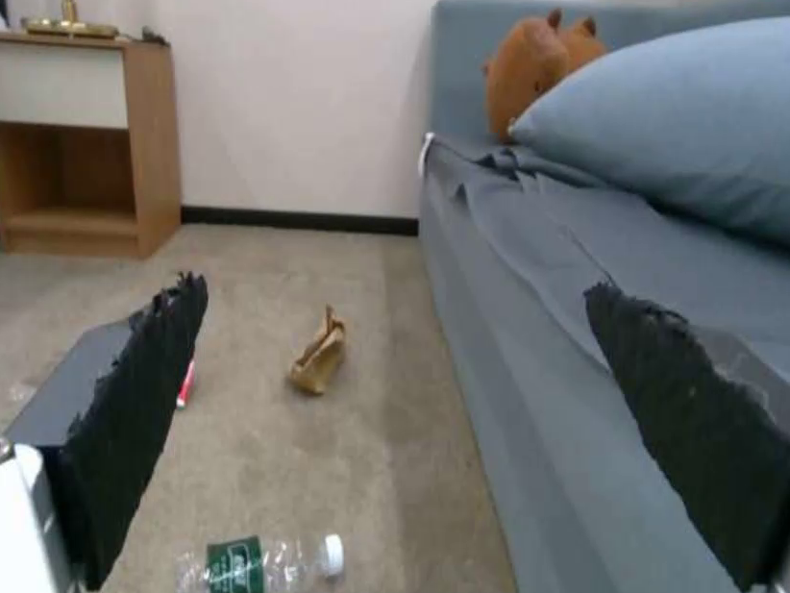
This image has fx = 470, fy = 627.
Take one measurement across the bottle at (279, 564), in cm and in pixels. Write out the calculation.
Real size ~ 20.0 cm
Opposite edges: (176, 574), (343, 559)
Apparent size = sqrt((343 - 176)**2 + (574 - 559)**2) = 168 px
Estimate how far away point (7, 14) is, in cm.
146.7
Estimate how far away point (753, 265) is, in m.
0.452
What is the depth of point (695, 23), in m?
1.218
